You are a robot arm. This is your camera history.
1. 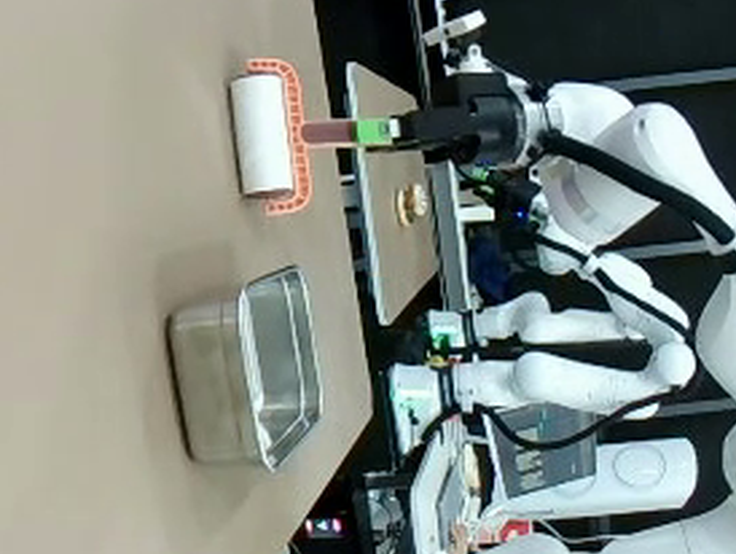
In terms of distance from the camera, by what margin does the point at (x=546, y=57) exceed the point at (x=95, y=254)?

About 334.4cm.

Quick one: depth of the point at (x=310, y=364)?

About 78.3cm.

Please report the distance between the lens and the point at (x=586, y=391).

About 200.1cm.

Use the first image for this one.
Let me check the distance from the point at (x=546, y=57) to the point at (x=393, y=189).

About 193.6cm.

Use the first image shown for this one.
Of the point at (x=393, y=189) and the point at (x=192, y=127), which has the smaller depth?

The point at (x=192, y=127).

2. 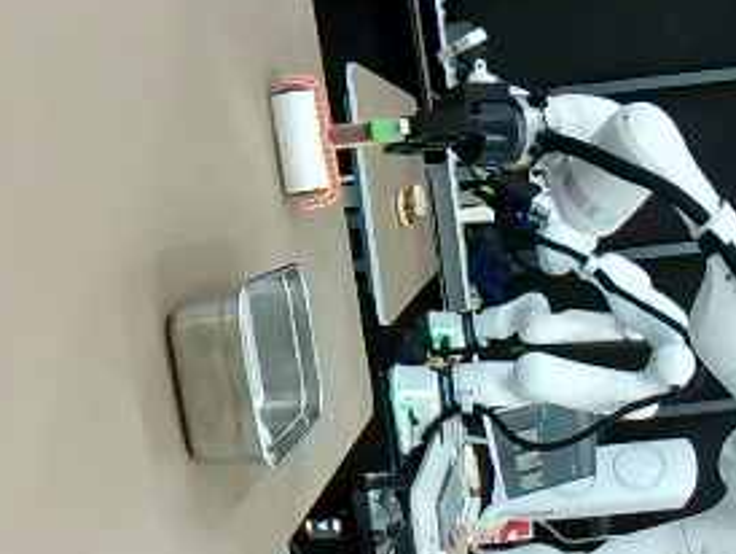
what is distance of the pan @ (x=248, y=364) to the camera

About 61.4cm.

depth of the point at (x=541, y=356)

About 204.6cm.

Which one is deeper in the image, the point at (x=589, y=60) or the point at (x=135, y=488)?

The point at (x=589, y=60).

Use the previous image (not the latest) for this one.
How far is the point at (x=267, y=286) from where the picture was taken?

About 69.8cm.

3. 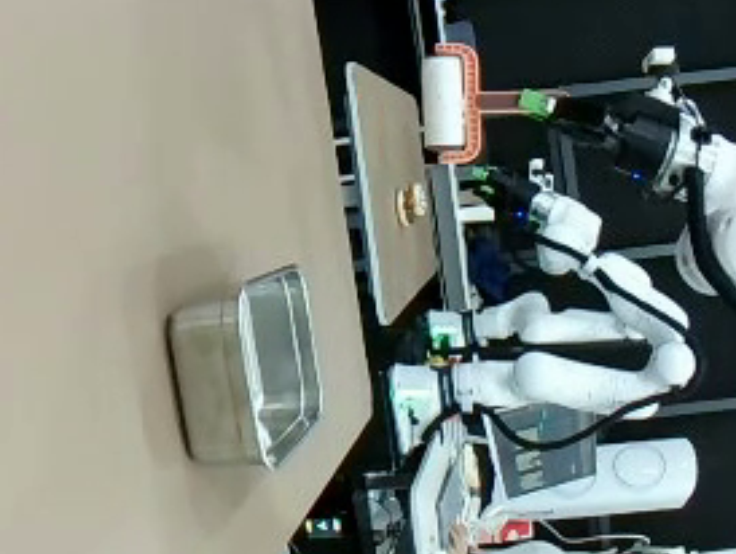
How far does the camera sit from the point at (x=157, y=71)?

About 66.0cm.

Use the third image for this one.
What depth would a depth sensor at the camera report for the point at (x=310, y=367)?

About 78.3cm.

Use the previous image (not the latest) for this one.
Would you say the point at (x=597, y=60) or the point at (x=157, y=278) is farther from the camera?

The point at (x=597, y=60).

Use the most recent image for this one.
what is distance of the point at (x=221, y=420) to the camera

About 62.0cm.

